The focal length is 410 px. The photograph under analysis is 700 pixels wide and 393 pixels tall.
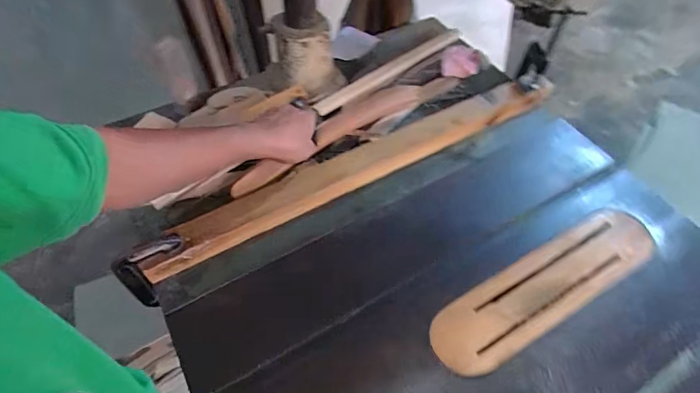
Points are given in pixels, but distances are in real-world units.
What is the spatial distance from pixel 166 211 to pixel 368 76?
0.429 metres

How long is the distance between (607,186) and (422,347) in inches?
16.88

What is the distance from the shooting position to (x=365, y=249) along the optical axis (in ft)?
2.037

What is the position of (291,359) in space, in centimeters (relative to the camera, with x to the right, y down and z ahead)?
(-7.5, 20.7, 52.3)

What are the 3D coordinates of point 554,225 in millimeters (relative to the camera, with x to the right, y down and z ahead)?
(319, 45, 642)

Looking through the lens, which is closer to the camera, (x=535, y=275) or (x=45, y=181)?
(x=45, y=181)

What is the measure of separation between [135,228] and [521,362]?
1.948 feet

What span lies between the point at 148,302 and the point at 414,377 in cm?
41.9

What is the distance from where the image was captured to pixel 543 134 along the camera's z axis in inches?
29.70

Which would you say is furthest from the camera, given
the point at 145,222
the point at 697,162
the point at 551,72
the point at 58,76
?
the point at 551,72

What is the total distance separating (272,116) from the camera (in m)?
0.589

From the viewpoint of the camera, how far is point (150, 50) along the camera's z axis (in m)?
0.680

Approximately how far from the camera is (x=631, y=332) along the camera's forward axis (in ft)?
1.777

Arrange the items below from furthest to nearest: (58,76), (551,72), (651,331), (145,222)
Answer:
1. (551,72)
2. (58,76)
3. (145,222)
4. (651,331)

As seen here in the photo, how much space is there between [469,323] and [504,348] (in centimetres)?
5.1

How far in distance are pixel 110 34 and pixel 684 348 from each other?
3.101ft

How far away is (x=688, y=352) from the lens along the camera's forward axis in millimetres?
530

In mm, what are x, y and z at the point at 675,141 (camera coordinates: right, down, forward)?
(1466, -248, 1852)

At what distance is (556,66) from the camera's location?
2128 mm

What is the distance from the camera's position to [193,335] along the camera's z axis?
535 millimetres

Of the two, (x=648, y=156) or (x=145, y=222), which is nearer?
(x=145, y=222)

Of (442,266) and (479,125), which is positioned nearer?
(442,266)

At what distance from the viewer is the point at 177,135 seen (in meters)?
0.452
